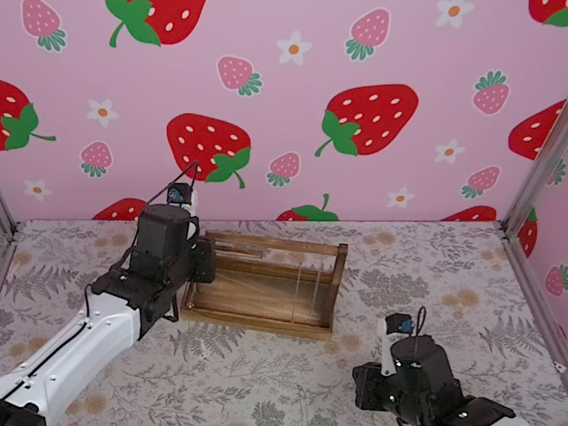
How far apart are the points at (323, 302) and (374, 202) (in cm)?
31.2
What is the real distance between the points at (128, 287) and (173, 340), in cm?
43.0
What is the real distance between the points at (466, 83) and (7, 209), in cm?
102.0
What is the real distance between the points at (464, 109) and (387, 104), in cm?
15.7
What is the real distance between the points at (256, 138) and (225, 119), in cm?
8.2
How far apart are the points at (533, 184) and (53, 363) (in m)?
1.094
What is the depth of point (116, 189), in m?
1.204
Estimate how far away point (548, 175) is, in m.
1.138
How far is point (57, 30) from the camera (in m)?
0.931
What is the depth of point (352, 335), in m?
1.048
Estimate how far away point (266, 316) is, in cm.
105.7
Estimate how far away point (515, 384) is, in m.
0.984
